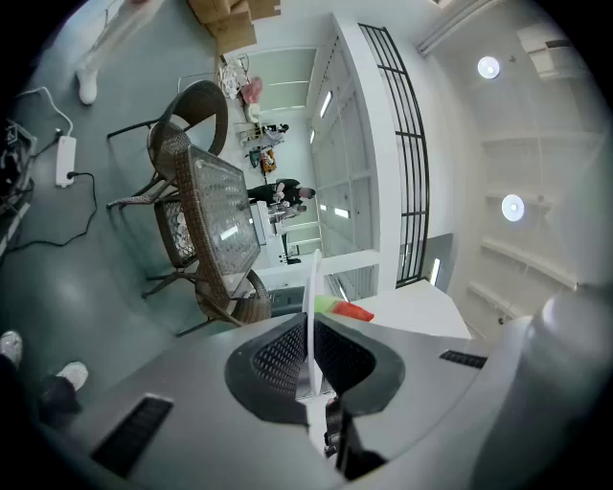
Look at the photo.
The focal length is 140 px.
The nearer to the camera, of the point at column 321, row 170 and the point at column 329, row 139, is the point at column 329, row 139.
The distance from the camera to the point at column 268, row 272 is 2.26 metres.
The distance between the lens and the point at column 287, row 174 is 6.24 metres.
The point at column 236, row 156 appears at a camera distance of 3.06 metres.
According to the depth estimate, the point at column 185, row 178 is 0.37 metres from the camera.
